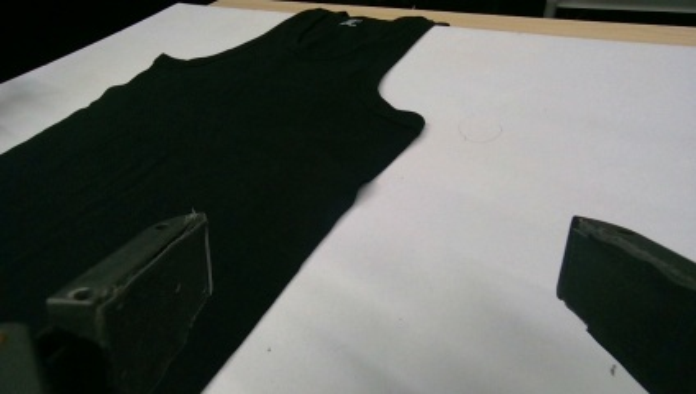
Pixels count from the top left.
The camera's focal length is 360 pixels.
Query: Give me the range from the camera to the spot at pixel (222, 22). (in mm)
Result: 538 mm
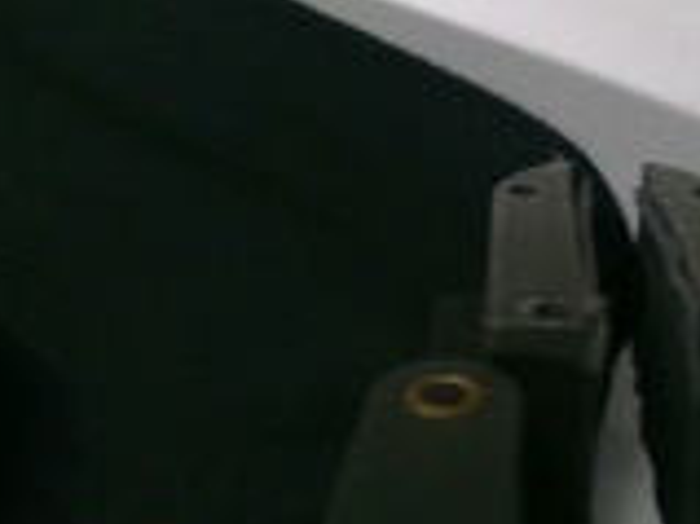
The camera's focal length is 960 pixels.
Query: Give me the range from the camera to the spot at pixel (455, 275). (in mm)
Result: 157 mm
